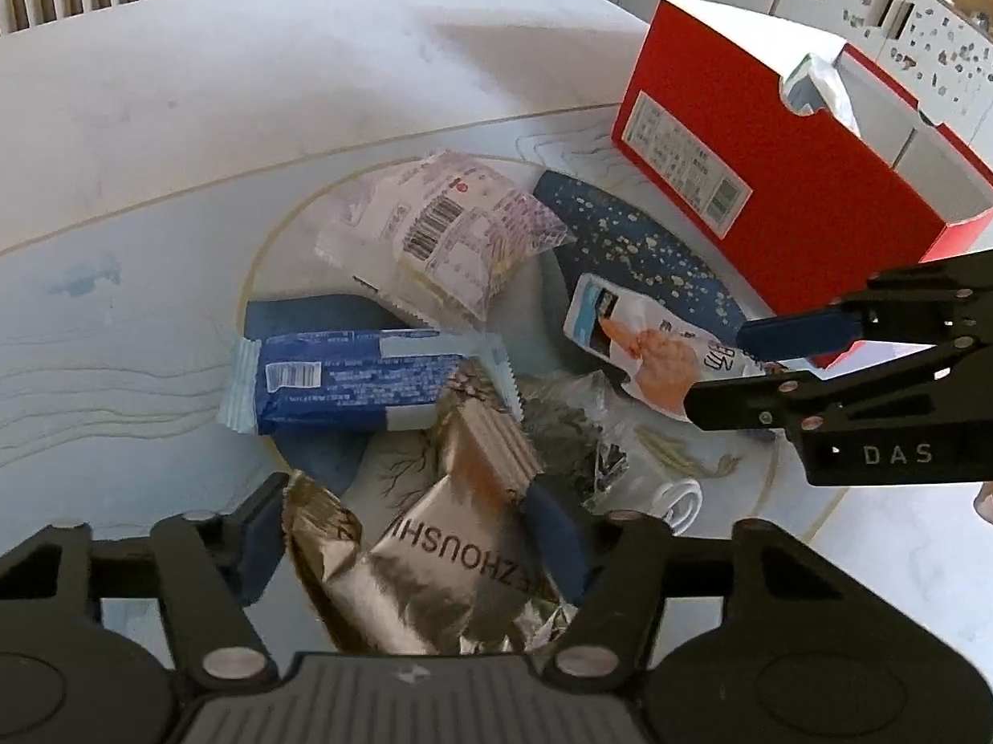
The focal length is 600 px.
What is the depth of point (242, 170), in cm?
29.6
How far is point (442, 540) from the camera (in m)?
0.134
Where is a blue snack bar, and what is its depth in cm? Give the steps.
Position in the image: (338, 390)
Edge pixels: (228, 384), (513, 377)
Size in pixels = √((513 - 228)² + (384 - 377)²) = 285 px
Real size ≈ 10.2 cm
Distance = focal length · real size / size in pixels = 600 · 10.2 / 285 = 21.5 cm
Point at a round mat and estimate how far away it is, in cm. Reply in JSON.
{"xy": [627, 225], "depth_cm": 31.4}
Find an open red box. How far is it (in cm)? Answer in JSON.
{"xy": [739, 169], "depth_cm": 28.6}
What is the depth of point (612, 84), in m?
0.438
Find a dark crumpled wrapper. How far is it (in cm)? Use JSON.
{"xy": [571, 426], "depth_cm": 21.6}
